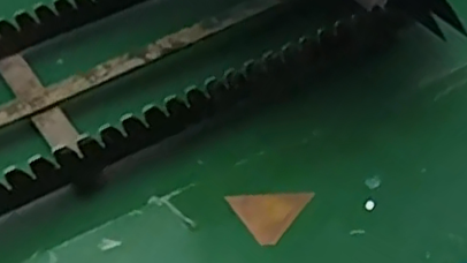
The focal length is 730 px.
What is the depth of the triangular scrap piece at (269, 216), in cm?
45.2
